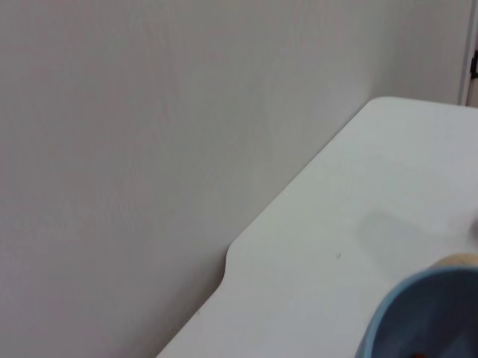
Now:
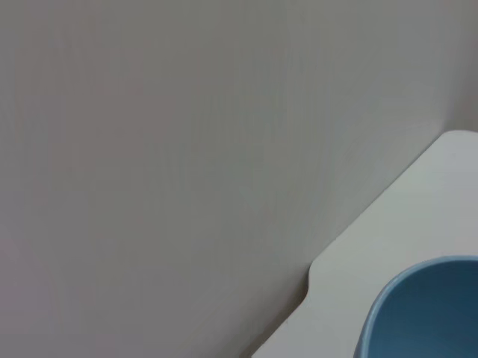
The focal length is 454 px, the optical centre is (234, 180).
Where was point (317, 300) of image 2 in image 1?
[232, 287]
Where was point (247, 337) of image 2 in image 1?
[157, 333]
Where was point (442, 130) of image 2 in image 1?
[369, 96]
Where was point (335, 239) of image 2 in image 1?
[256, 218]
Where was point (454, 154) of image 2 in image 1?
[380, 122]
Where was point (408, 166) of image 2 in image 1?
[334, 136]
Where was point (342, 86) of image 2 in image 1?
[246, 52]
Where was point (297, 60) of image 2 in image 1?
[184, 21]
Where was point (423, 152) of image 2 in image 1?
[349, 121]
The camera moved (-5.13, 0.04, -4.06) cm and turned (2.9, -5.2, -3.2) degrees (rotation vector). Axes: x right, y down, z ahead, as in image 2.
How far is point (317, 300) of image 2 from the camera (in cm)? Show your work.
Match in image 1: (232, 287)
Lens distortion: small
With the camera's turn undone = (232, 287) rotated by (-2.9, 5.2, 3.2) degrees = (267, 313)
Disparity in x = 267 - 317 = -50 px
Pixels from centre = 267 - 234 = 33 px
Depth = (focal length * move right - pixels from centre * move ahead) / disparity = (454 * (-5.13) - 33 * (-4.06)) / (-50) = (-2329.02 - (-133.98)) / (-50) = -2195.04 / (-50) = 43.9 cm
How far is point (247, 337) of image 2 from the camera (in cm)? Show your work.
Match in image 1: (157, 333)
Lens distortion: small
With the camera's turn undone = (157, 333) rotated by (-2.9, 5.2, 3.2) degrees = (189, 354)
Disparity in x = 189 - 247 = -58 px
Pixels from centre = 189 - 234 = -45 px
Depth = (focal length * move right - pixels from centre * move ahead) / disparity = (454 * (-5.13) - (-45) * (-4.06)) / (-58) = (-2329.02 - 182.7) / (-58) = -2511.72 / (-58) = 43.3 cm
